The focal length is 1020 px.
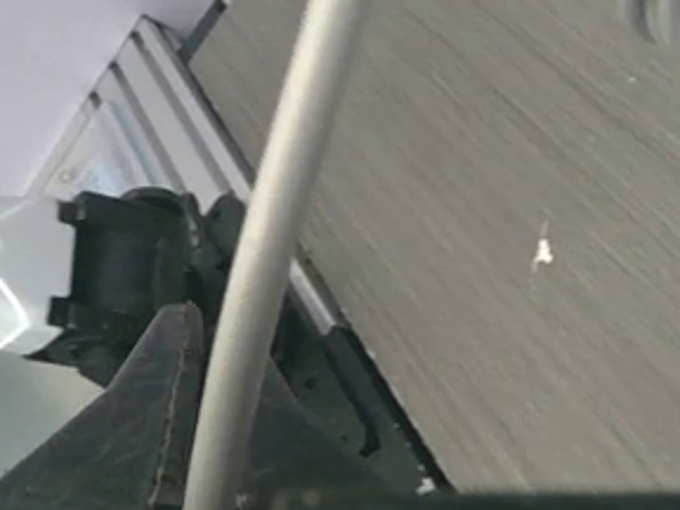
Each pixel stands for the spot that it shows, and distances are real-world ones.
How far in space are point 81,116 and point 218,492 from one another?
0.74 metres

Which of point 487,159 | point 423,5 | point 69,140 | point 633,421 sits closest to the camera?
point 633,421

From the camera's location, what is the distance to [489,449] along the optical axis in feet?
1.49

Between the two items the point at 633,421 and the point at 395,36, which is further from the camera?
the point at 395,36

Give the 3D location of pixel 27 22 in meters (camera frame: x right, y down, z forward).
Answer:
(-0.229, -0.170, 0.721)

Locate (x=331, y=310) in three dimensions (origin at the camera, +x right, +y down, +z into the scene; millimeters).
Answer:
(-6, 29, 542)

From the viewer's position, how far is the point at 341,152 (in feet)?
1.87

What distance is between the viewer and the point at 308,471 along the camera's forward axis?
0.09 meters

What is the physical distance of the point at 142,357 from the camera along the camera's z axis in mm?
123

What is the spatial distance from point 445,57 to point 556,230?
0.400ft

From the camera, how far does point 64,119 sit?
2.589 ft

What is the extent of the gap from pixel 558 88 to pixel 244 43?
0.825ft

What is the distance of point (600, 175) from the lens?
450 mm

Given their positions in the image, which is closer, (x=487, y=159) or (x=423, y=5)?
(x=487, y=159)

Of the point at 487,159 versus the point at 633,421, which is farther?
the point at 487,159

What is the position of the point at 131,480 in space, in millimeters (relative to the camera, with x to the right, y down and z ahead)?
(-18, 19, 85)

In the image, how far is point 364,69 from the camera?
571 mm

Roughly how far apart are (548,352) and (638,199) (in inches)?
2.90

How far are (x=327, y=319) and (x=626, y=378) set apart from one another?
0.559 ft

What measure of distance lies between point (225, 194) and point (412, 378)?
189 millimetres

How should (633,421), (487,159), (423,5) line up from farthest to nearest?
(423,5) → (487,159) → (633,421)

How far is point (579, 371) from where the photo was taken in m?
0.43

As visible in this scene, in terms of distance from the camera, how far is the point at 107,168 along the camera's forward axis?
0.74 meters
